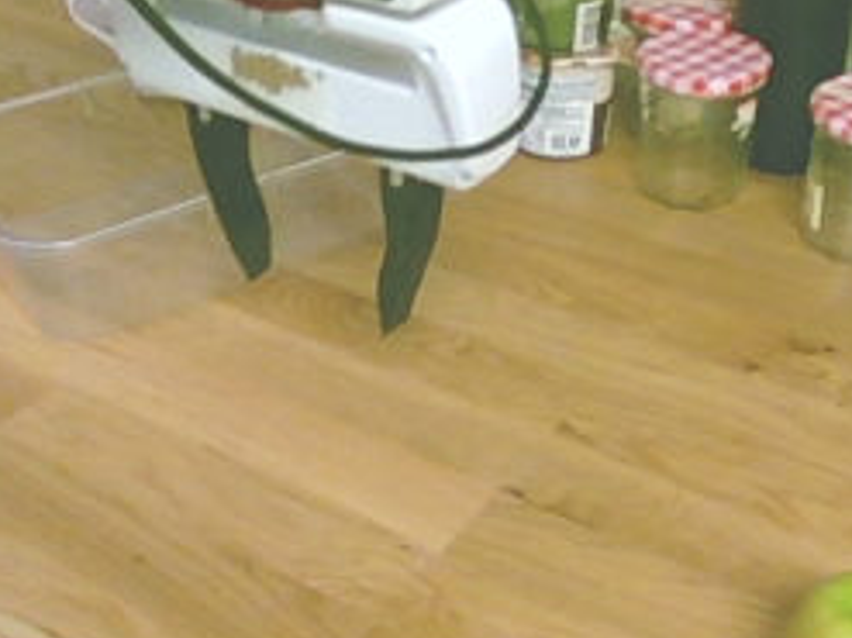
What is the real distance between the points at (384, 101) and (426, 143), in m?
0.024
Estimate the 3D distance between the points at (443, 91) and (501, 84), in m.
0.024
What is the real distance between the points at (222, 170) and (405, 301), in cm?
10.8
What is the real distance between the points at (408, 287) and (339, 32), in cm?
12.6
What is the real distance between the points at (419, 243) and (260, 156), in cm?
9.6
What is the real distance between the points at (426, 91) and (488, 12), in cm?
3.9
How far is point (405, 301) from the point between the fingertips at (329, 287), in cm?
5.2
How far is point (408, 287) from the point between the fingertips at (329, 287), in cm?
5.5
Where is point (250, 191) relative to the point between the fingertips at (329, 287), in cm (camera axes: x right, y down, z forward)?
-3.6, -4.5, -1.4
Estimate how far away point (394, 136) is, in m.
0.556
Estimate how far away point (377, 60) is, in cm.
54.2
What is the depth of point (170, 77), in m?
0.611
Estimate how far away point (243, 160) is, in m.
0.633
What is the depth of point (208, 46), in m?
0.587
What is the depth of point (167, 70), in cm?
60.9
